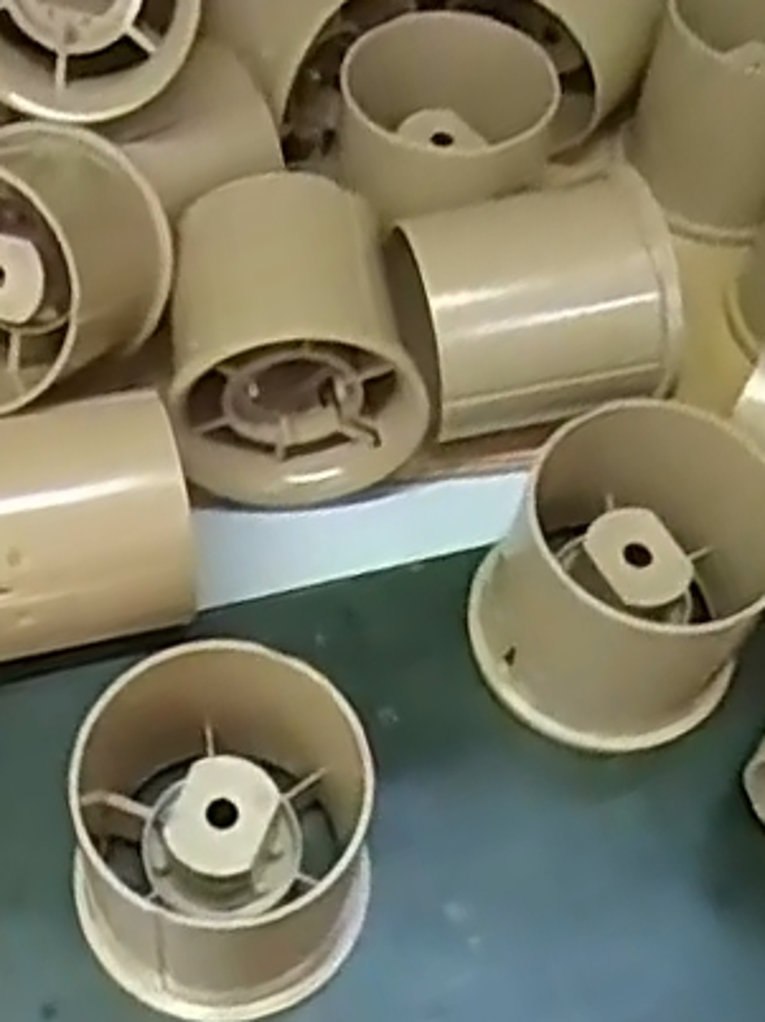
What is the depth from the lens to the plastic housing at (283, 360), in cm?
31.7
